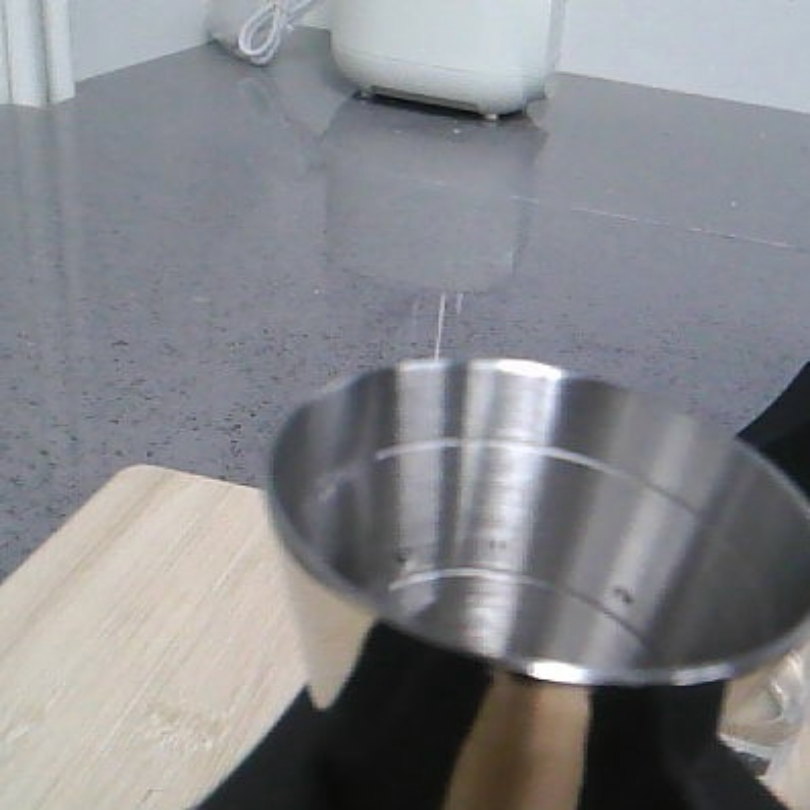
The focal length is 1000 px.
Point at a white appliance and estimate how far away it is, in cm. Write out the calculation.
Position in the image: (451, 41)
Edge pixels: (333, 60), (555, 60)
Apparent size = 555 − 333 = 222 px
Real size ≈ 20.2 cm
Distance from the camera = focal length × real size / apparent size = 1000 × 20.2 / 222 = 91.0 cm
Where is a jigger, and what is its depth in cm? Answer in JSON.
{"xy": [541, 592], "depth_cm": 10.8}
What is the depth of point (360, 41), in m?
0.892
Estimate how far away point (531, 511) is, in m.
0.106
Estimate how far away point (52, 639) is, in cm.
25.6
